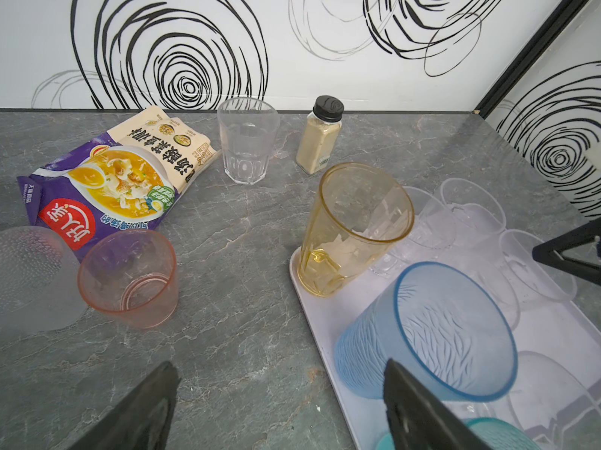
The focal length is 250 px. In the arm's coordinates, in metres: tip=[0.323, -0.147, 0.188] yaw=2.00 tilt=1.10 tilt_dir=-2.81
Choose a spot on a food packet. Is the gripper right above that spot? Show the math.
Food packet: pixel (111, 186)
Spot straight below the gripper: (244, 405)
Gap right in the image ≈ -0.187 m
Gap up in the image ≈ 0.221 m
Image right, in the arm's axes = (cos(yaw), sin(yaw)) = (cos(2.00), sin(2.00)) = (-0.416, 0.909)
Image up, in the arm's axes = (-sin(yaw), cos(yaw)) = (-0.909, -0.416)
Move = gap right · image right + gap up · image up = -0.187 · (-0.416, 0.909) + 0.221 · (-0.909, -0.416) = (-0.123, -0.262) m
New position = tip + move = (0.323, -0.147) + (-0.123, -0.262) = (0.200, -0.409) m
Distance to move = √((-0.123)² + (-0.262)²) = 0.289 m
Lined up (within 0.02 m)? 0.289 ≥ 0.02, so no
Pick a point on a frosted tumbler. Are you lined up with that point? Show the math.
Frosted tumbler: pixel (131, 286)
Spot straight below the gripper: (244, 405)
Gap right in the image ≈ -0.131 m
Gap up in the image ≈ 0.103 m
Image right, in the arm's axes = (cos(yaw), sin(yaw)) = (cos(2.00), sin(2.00)) = (-0.416, 0.909)
Image up, in the arm's axes = (-sin(yaw), cos(yaw)) = (-0.909, -0.416)
Move = gap right · image right + gap up · image up = -0.131 · (-0.416, 0.909) + 0.103 · (-0.909, -0.416) = (-0.039, -0.162) m
New position = tip + move = (0.323, -0.147) + (-0.039, -0.162) = (0.284, -0.309) m
Distance to move = √((-0.039)² + (-0.162)²) = 0.167 m
Lined up (within 0.02 m)? 0.167 ≥ 0.02, so no
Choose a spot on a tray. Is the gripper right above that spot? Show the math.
Tray: pixel (554, 332)
Spot straight below the gripper: (244, 405)
Gap right in the image ≈ 0.409 m
Gap up in the image ≈ 0.076 m
Image right, in the arm's axes = (cos(yaw), sin(yaw)) = (cos(2.00), sin(2.00)) = (-0.416, 0.909)
Image up, in the arm's axes = (-sin(yaw), cos(yaw)) = (-0.909, -0.416)
Move = gap right · image right + gap up · image up = 0.409 · (-0.416, 0.909) + 0.076 · (-0.909, -0.416) = (-0.239, 0.340) m
New position = tip + move = (0.323, -0.147) + (-0.239, 0.340) = (0.084, 0.193) m
Distance to move = √((-0.239)² + 0.340²) = 0.416 m
Lined up (within 0.02 m)? 0.416 ≥ 0.02, so no
